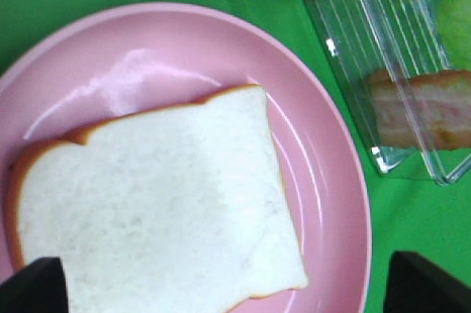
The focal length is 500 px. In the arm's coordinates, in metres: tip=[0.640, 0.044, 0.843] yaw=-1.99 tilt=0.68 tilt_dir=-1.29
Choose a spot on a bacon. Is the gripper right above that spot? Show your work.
Bacon: at (457, 112)
Where the gripper would land: (93, 246)
Error right in the image ≈ 0.172 m
Error up in the image ≈ 0.066 m
Image right, in the arm's axes = (cos(yaw), sin(yaw)) = (cos(-1.99), sin(-1.99)) = (-0.407, -0.913)
Image up, in the arm's axes = (-sin(yaw), cos(yaw)) = (0.913, -0.407)
Move = error right × image right + error up × image up = 0.172 × (-0.407, -0.913) + 0.066 × (0.913, -0.407) = (-0.010, -0.184) m
Goal = tip + move = (0.640, 0.044) + (-0.010, -0.184) = (0.630, -0.140) m
Distance to move = √((-0.010)² + (-0.184)²) = 0.184 m
Lined up (within 0.02 m)? 0.184 ≥ 0.02, so no
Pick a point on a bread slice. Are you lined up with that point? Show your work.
Bread slice: at (161, 210)
Where the gripper would land: (93, 246)
Error right in the image ≈ 0.030 m
Error up in the image ≈ 0.014 m
Image right, in the arm's axes = (cos(yaw), sin(yaw)) = (cos(-1.99), sin(-1.99)) = (-0.407, -0.913)
Image up, in the arm's axes = (-sin(yaw), cos(yaw)) = (0.913, -0.407)
Move = error right × image right + error up × image up = 0.030 × (-0.407, -0.913) + 0.014 × (0.913, -0.407) = (0.001, -0.033) m
Goal = tip + move = (0.640, 0.044) + (0.001, -0.033) = (0.641, 0.011) m
Distance to move = √(0.001² + (-0.033)²) = 0.033 m
Lined up (within 0.02 m)? 0.033 ≥ 0.02, so no
